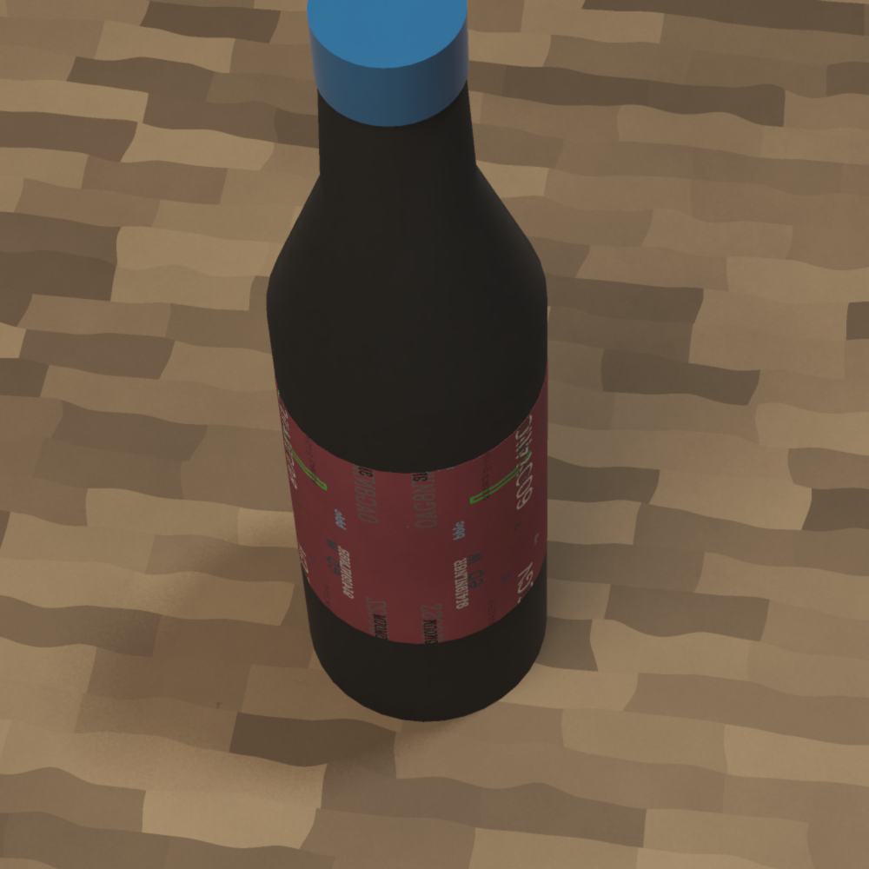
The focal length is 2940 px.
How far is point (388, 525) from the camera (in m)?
0.648
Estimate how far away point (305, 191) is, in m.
0.817
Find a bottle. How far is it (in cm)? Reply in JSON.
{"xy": [411, 377], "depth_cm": 60.4}
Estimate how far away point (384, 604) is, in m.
0.679
